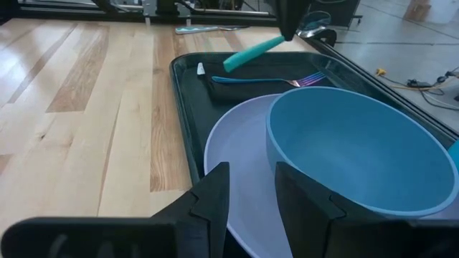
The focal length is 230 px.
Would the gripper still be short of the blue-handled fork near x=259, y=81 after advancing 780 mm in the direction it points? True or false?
False.
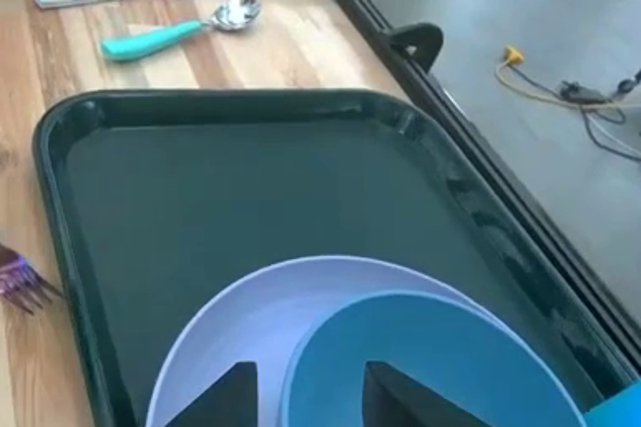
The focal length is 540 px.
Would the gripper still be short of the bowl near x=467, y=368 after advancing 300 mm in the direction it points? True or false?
False.
